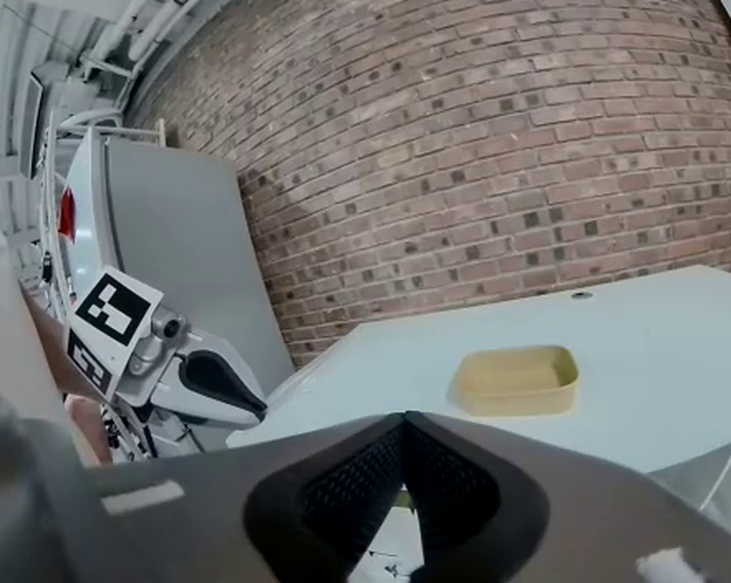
### How much distance separates the camera from the brick wall at (511, 120) (mm)?
The camera is 553 mm from the brick wall at (511, 120).

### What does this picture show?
Two robot grippers at a white table that holds a yellowish open container, with a brick wall behind.

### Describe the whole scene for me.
A wrist-camera view looks past dark gripper fingers at a white table with a shallow yellowish container on it. A brick wall runs behind the table, and a second gripper with black-and-white square markers is on the left. Behind that gripper there's a large grey panel, with pipes visible near the ceiling.

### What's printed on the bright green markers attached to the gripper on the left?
Those markers aren't green, they're white with black square patterns.

### Can you measure the brick wall at (511, 120) to pixel (501, 327) (mm)?
Somewhere around 588 mm.

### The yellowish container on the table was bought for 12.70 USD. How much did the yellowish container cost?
It cost 12.70 USD.

